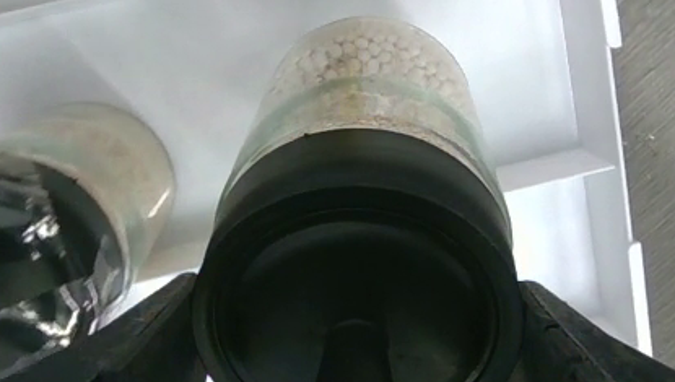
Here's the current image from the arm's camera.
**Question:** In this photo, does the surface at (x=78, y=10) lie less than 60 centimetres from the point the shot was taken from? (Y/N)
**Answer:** Y.

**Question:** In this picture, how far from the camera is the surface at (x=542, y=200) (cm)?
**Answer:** Around 29.7 centimetres.

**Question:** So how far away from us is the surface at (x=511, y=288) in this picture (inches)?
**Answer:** Around 4.7 inches.

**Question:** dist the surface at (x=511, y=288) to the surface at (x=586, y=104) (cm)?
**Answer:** Around 17.6 centimetres.

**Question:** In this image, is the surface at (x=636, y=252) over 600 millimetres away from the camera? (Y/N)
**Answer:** N.

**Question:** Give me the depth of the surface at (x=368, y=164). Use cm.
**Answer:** Around 11.9 centimetres.

